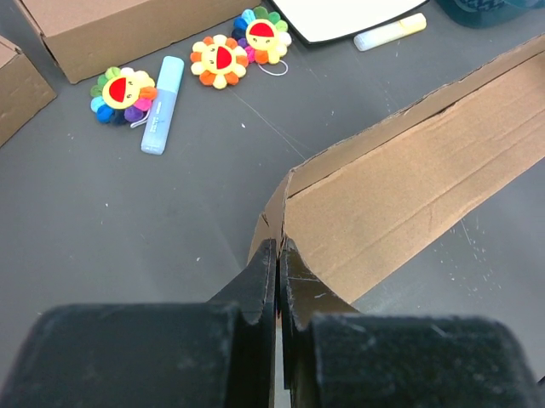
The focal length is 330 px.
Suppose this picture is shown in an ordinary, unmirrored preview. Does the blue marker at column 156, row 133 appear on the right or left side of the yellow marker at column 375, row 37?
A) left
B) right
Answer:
A) left
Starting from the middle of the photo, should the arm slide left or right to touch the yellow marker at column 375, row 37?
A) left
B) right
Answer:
B) right
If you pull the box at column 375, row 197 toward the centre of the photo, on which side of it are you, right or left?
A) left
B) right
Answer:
A) left
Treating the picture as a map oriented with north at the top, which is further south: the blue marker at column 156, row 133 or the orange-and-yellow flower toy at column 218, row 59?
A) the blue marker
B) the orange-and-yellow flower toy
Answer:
A) the blue marker
